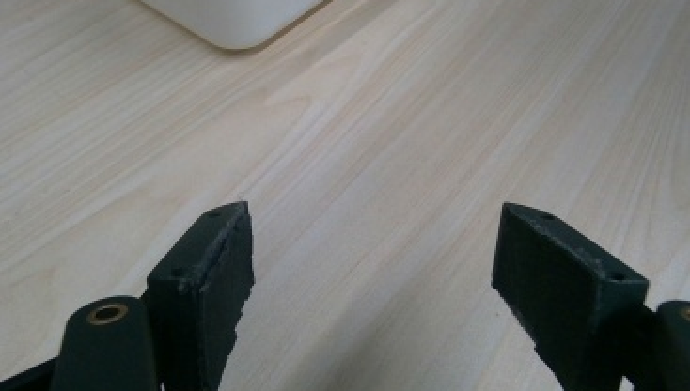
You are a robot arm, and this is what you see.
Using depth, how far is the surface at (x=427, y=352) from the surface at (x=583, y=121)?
14.4cm
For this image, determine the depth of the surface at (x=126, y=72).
21.1cm
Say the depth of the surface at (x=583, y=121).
20.7cm
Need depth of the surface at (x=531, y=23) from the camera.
24.8cm
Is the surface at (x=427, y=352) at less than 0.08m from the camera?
Nope
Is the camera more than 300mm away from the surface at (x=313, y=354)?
Nope
